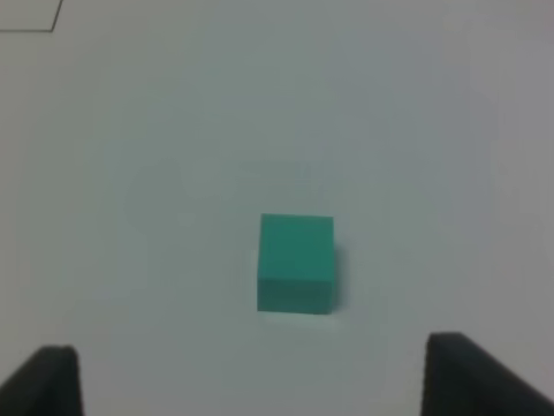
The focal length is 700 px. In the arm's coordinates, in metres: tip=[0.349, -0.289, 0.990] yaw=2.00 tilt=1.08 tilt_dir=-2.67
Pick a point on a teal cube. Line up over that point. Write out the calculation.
Teal cube: pixel (296, 265)
Where the gripper would land: below the image
Gap right in the image: about 0.032 m
Gap up in the image: about 0.151 m
Image right, in the arm's axes = (cos(yaw), sin(yaw)) = (cos(2.00), sin(2.00)) = (-0.416, 0.909)
Image up, in the arm's axes = (-sin(yaw), cos(yaw)) = (-0.909, -0.416)
Move = gap right * image right + gap up * image up = 0.032 * (-0.416, 0.909) + 0.151 * (-0.909, -0.416) = (-0.151, -0.034) m
Goal = tip + move = (0.349, -0.289) + (-0.151, -0.034) = (0.198, -0.323) m
Length of the move = sqrt((-0.151)^2 + (-0.034)^2) = 0.155 m
Lined up before the move (within 0.02 m)? 0.155 >= 0.02, so no
